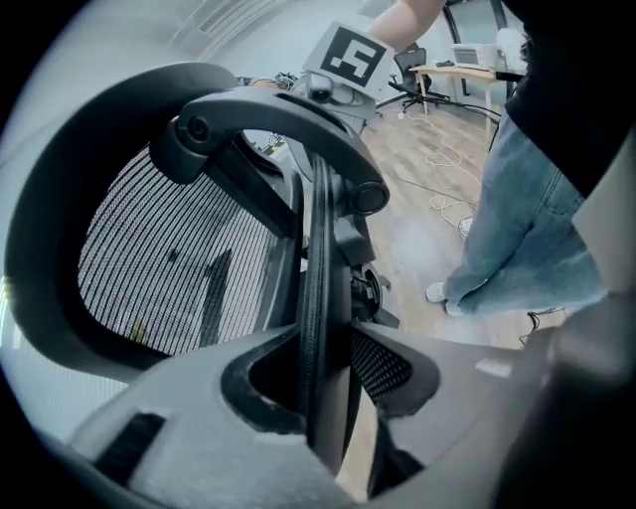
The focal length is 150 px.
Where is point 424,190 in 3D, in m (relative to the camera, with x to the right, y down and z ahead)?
(0.901, -0.544, 1.095)

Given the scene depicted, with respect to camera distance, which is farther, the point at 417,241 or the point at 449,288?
the point at 417,241

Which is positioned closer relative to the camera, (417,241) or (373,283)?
(373,283)

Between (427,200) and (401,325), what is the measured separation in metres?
0.99

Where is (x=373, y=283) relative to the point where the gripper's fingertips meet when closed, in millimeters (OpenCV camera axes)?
(139, 34, 295)

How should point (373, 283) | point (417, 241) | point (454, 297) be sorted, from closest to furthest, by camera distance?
point (373, 283), point (454, 297), point (417, 241)

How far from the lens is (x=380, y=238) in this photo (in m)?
1.17

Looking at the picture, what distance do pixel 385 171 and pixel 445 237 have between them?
3.231 ft

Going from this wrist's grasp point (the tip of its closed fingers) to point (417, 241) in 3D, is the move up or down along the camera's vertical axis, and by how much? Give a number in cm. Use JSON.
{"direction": "up", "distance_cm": 14.0}

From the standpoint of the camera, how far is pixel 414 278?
0.89 m

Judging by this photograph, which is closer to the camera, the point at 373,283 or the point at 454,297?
the point at 373,283

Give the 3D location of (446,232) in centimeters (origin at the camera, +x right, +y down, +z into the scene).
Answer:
(89.1, -14.8, 87.6)

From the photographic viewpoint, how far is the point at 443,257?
831mm

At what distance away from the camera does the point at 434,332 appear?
2.278 ft

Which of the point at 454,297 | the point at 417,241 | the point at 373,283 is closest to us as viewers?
the point at 373,283

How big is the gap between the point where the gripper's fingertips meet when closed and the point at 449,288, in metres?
1.02

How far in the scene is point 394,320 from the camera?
0.48 metres

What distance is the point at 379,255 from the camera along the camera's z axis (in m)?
1.11

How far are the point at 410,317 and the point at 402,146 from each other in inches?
73.42

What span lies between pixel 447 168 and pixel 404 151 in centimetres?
57.9

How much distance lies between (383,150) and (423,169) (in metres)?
0.70

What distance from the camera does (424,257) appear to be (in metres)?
0.91

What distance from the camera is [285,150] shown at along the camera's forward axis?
124.3 cm

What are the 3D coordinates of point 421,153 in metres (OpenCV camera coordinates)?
(1.089, -1.076, 1.263)

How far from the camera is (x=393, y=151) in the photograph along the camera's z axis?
151.5 centimetres

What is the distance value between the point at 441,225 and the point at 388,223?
42.0 cm
